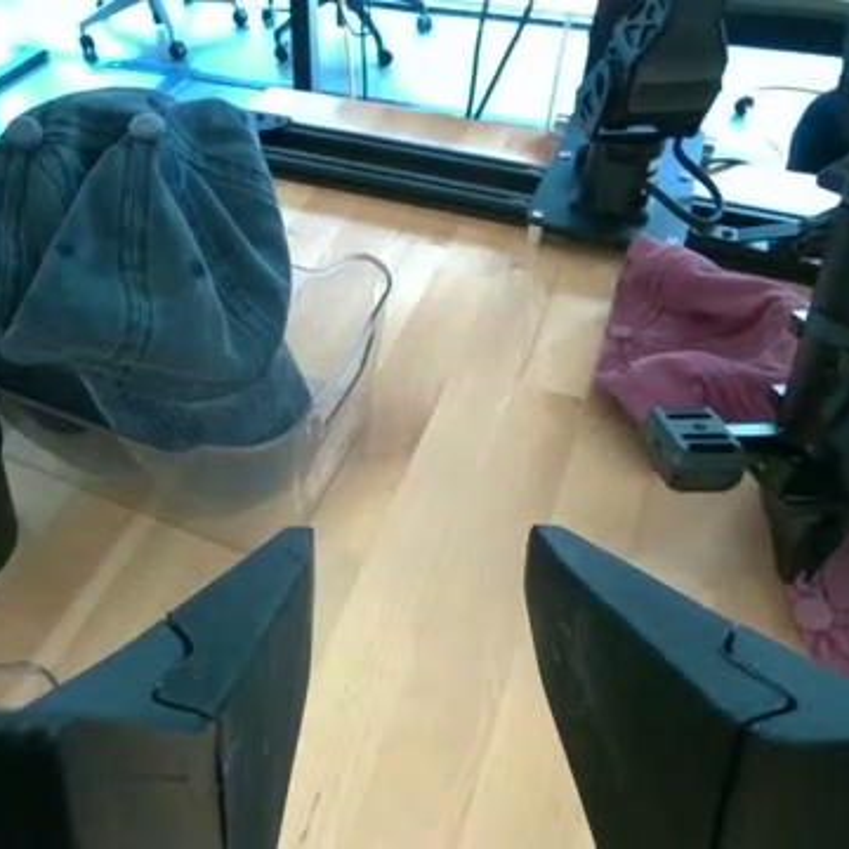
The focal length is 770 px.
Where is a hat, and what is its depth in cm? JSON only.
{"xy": [93, 270], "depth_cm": 34.4}
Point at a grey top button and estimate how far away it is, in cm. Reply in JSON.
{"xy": [145, 128], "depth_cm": 35.9}
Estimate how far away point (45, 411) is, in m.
0.418
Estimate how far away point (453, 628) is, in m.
0.415
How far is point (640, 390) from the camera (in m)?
0.481
